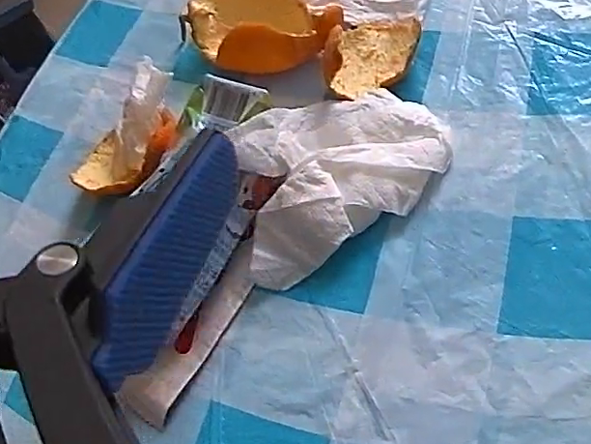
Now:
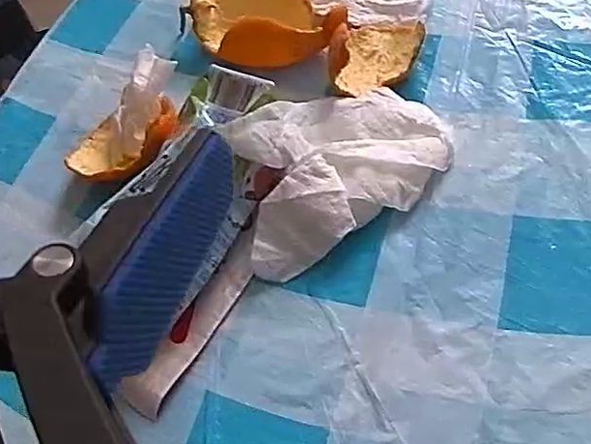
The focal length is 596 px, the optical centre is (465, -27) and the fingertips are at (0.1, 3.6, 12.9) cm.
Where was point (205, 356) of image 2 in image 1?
[208, 367]
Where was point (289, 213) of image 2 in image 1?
[286, 221]
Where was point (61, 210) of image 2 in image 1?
[70, 226]
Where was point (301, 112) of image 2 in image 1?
[298, 118]
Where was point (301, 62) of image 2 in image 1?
[298, 66]
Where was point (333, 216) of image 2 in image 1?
[330, 223]
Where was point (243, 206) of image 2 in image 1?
[242, 215]
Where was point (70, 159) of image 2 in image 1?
[76, 174]
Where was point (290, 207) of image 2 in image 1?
[286, 216]
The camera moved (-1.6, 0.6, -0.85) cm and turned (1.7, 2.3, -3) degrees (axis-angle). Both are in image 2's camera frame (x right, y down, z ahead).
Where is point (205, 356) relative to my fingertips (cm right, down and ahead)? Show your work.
Same point in image 1: (208, 367)
Lens distortion: too large to triangulate
Estimated depth ≈ 19.3 cm
Right of the camera ≈ -10.9 cm
Down from the camera ≈ 16.0 cm
Offset = (right, down, depth) − fingertips = (-10.9, 16.0, 19.3) − (0.1, 3.6, 12.9) = (-11.0, 12.4, 6.4) cm
Is that point where the fingertips would close? no
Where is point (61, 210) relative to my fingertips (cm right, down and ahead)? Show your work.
Same point in image 1: (70, 226)
Lens distortion: too large to triangulate
Estimated depth ≈ 24.4 cm
Right of the camera ≈ -21.5 cm
Down from the camera ≈ 12.6 cm
Offset = (right, down, depth) − fingertips = (-21.5, 12.6, 24.4) − (0.1, 3.6, 12.9) = (-21.6, 9.0, 11.5) cm
Is that point where the fingertips would close? no
